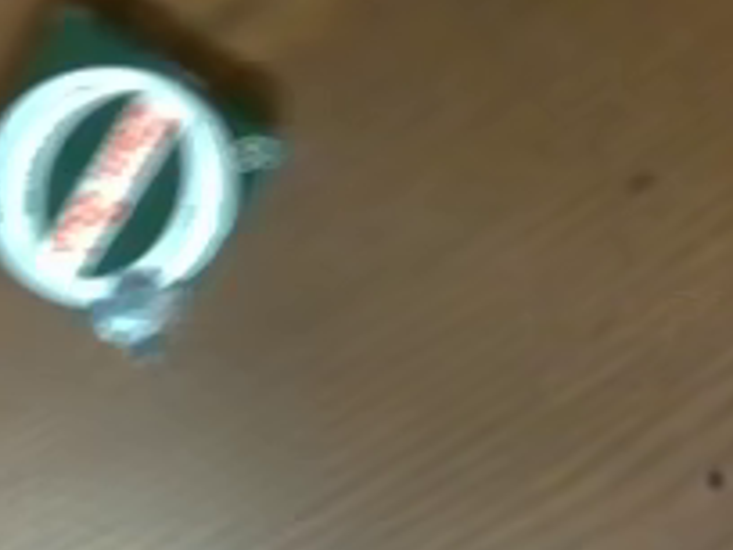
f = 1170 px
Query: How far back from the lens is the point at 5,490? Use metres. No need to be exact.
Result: 0.29
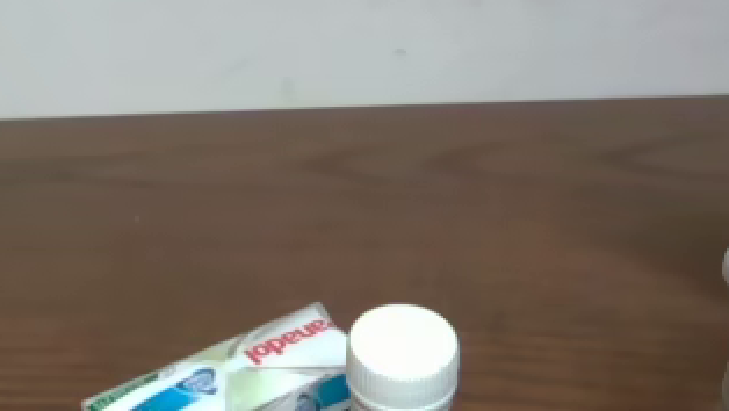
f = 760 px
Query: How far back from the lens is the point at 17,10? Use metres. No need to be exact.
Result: 0.58
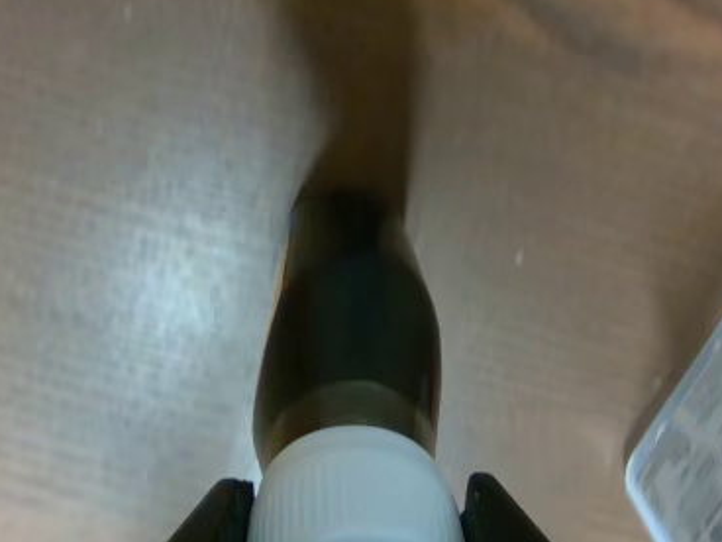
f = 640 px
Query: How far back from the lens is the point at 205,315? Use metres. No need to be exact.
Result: 0.18
